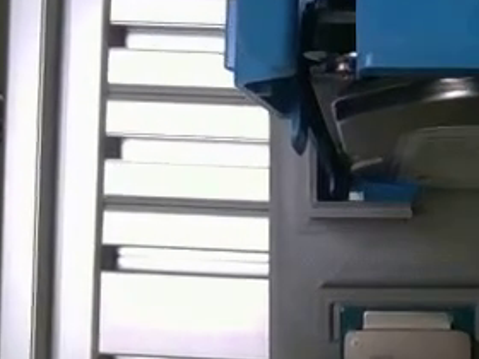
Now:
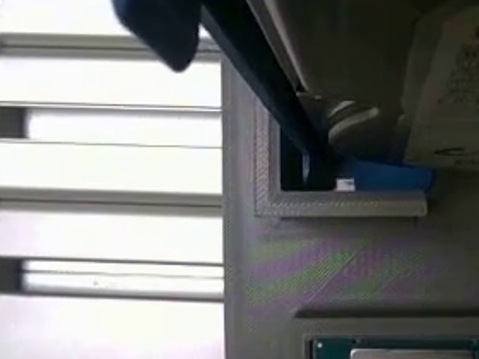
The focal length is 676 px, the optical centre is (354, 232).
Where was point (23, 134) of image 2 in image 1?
[120, 156]
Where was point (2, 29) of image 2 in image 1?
[110, 81]
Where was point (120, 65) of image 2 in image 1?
[194, 107]
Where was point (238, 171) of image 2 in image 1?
[281, 185]
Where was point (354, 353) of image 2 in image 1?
[366, 314]
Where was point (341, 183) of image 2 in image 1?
[353, 195]
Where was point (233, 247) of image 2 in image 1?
[276, 238]
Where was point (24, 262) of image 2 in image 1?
[121, 249]
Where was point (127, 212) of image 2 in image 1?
[198, 213]
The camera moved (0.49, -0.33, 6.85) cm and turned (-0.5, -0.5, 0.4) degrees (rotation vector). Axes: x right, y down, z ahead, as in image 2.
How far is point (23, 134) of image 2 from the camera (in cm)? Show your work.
In image 1: (120, 156)
Lens distortion: small
Without the rotation = (120, 156) rotated by (0.5, 0.5, -0.4) degrees = (126, 152)
Disparity in x = 126 - 23 = 103 px
Pixels from centre = 126 - 354 = -228 px
Depth = (focal length * move right - pixels from centre * move ahead) / disparity = (676 * 0.49 - (-228) * 6.85) / 103 = (331.24 - (-1561.8)) / 103 = 1893.04 / 103 = 18.4 cm
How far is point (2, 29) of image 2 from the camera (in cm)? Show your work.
In image 1: (110, 81)
Lens distortion: small
Without the rotation = (110, 81) rotated by (0.5, 0.5, -0.4) degrees = (115, 77)
Disparity in x = 115 - 2 = 113 px
Pixels from centre = 115 - 354 = -239 px
Depth = (focal length * move right - pixels from centre * move ahead) / disparity = (676 * 0.49 - (-239) * 6.85) / 113 = (331.24 - (-1637.15)) / 113 = 1968.39 / 113 = 17.4 cm
